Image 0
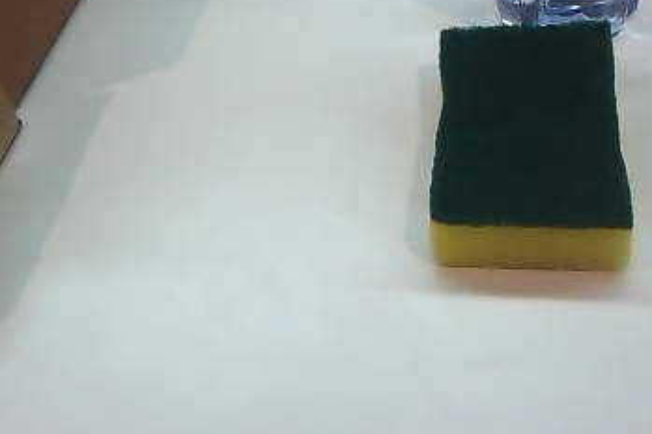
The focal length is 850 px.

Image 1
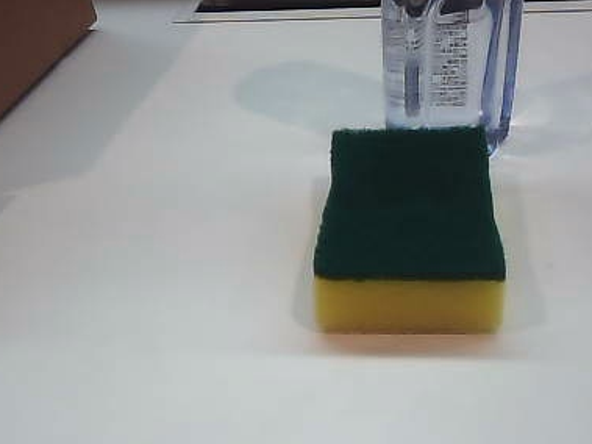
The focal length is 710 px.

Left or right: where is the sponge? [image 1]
right
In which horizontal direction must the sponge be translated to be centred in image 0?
left
